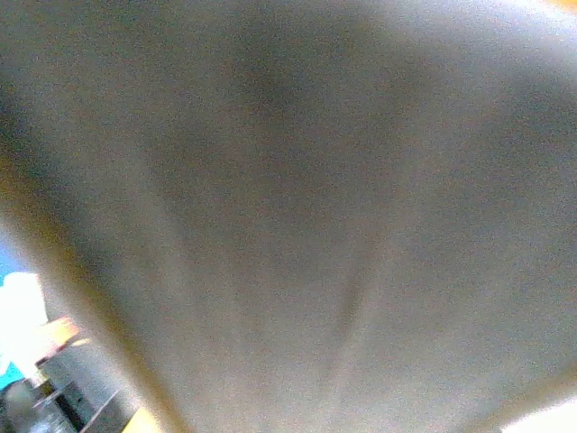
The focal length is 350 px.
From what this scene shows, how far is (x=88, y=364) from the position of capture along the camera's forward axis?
0.225 meters
